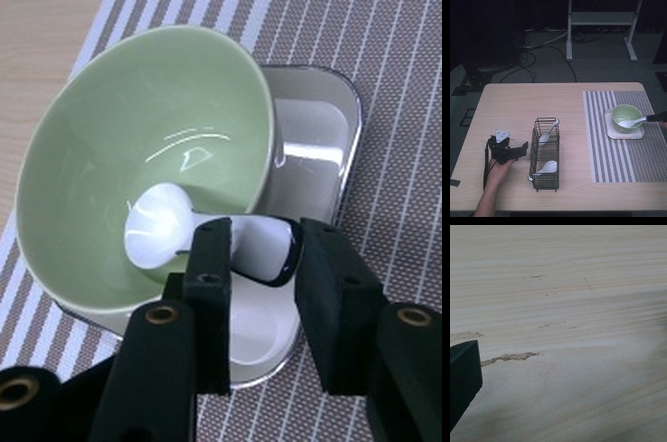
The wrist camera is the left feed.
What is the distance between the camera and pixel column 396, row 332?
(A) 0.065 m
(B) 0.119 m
A
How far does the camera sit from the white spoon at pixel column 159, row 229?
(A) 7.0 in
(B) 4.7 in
A
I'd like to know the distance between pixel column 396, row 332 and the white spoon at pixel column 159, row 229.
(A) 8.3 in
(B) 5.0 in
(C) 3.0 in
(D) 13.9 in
B
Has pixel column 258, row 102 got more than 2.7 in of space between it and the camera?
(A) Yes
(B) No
A
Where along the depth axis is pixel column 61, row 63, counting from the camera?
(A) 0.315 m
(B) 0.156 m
A
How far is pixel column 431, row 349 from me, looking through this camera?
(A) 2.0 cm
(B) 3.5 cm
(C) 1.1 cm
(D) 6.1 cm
D
